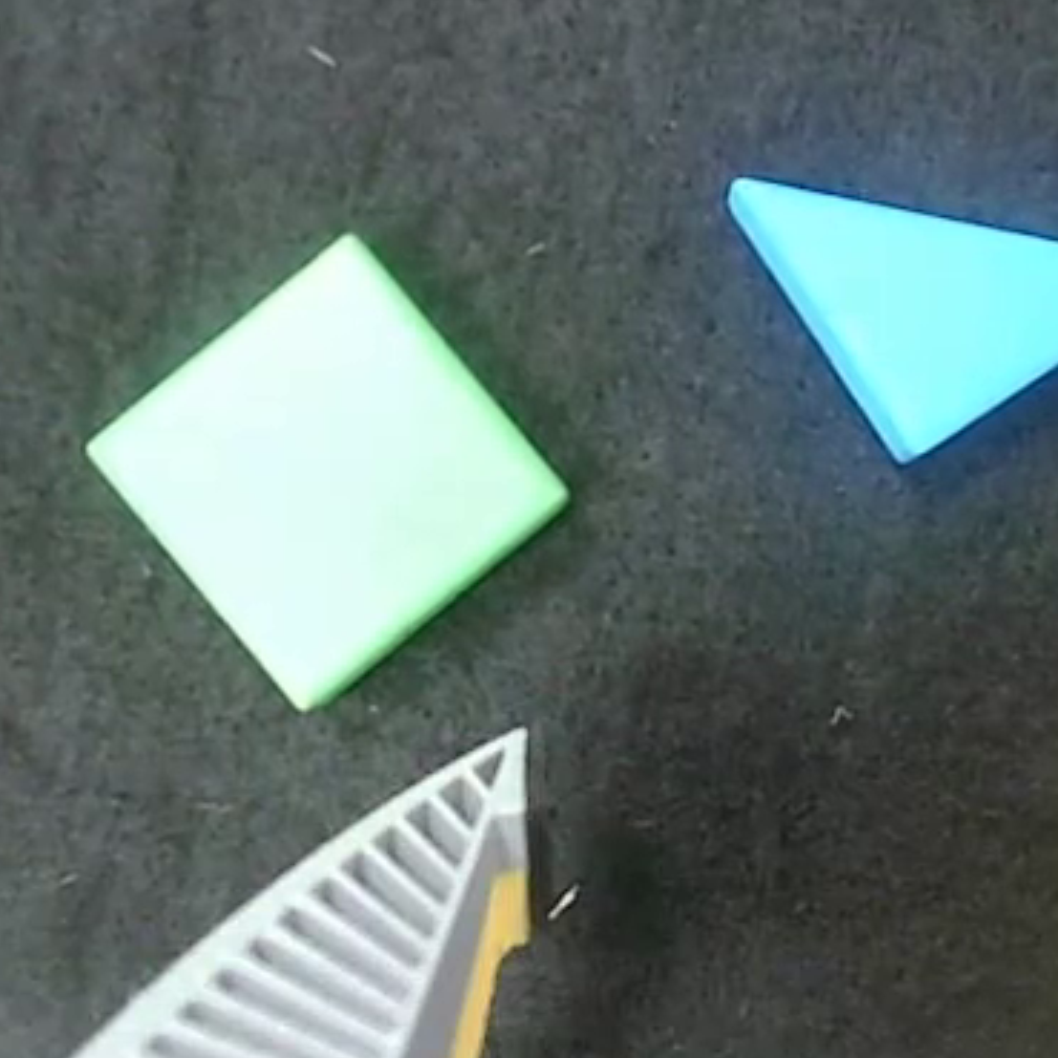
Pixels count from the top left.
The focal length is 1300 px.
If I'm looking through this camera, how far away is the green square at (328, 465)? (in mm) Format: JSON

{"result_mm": 131}

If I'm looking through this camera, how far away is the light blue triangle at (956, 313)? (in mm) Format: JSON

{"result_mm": 133}

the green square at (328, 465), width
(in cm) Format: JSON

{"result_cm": 3.5}

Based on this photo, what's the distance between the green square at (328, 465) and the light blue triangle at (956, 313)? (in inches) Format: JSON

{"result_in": 2.6}

